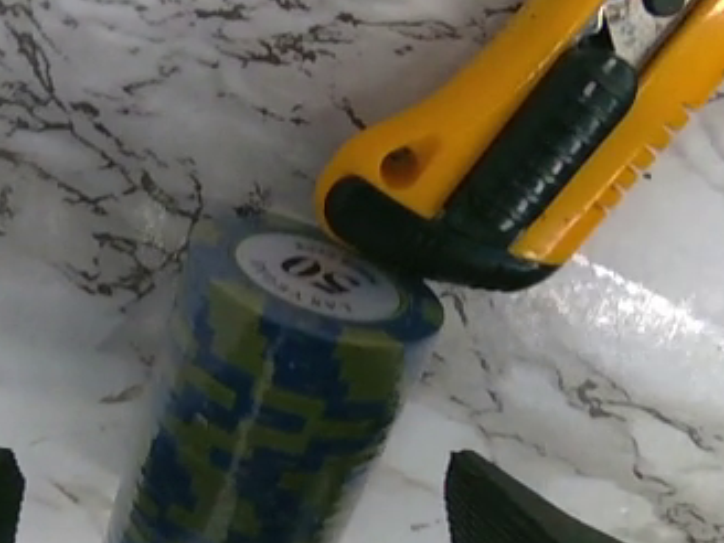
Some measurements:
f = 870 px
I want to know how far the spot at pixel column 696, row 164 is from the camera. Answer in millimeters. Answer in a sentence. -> The range from the camera to the spot at pixel column 696, row 164 is 150 millimeters.
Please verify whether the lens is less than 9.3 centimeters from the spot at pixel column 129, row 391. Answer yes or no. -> no
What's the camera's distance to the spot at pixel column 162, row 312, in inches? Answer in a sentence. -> The distance from the camera to the spot at pixel column 162, row 312 is 6.1 inches.
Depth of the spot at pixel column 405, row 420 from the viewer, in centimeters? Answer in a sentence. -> The spot at pixel column 405, row 420 has a depth from the camera of 16.7 centimeters.
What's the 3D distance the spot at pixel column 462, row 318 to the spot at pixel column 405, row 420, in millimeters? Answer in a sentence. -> The distance separating the spot at pixel column 462, row 318 and the spot at pixel column 405, row 420 is roughly 24 millimeters.
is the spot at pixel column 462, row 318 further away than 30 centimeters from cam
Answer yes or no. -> no
